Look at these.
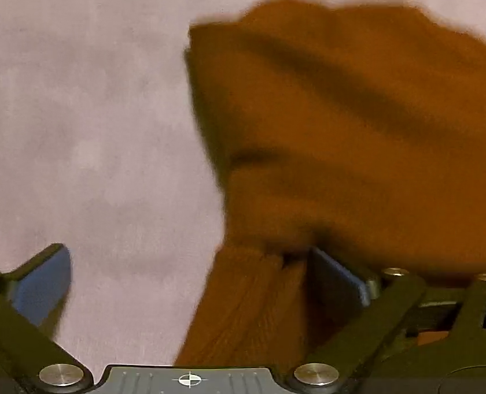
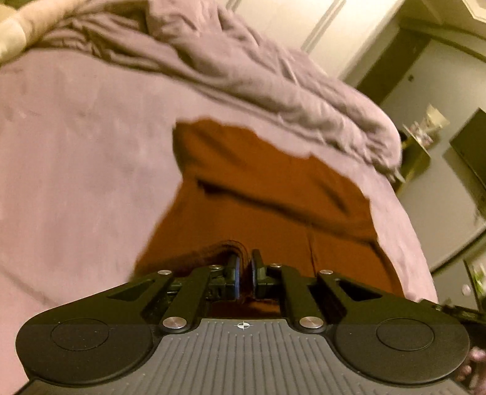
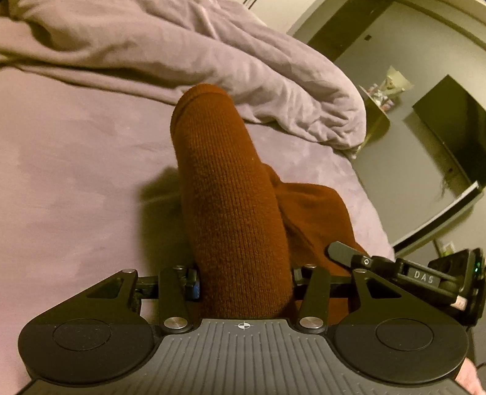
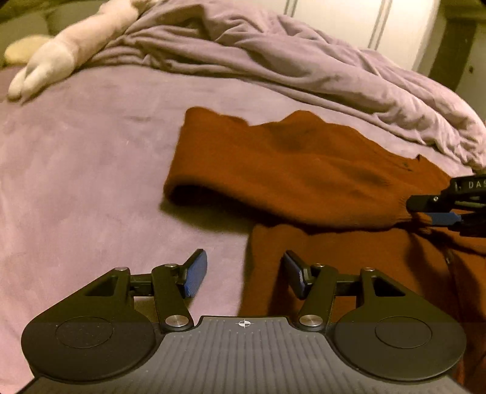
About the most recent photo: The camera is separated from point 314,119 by 325 mm.
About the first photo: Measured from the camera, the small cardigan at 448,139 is 198 mm away.
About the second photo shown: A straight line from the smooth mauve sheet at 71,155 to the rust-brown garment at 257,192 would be 292 mm long.
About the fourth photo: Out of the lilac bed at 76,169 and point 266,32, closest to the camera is the lilac bed at 76,169.
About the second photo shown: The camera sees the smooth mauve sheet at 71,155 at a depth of 266 mm.
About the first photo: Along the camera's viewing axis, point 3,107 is 222 mm out.
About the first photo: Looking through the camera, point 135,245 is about 182 mm away.
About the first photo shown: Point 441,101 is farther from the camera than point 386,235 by 50 mm.
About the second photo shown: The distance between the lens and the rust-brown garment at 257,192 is 360 mm.
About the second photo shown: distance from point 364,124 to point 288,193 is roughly 624 mm
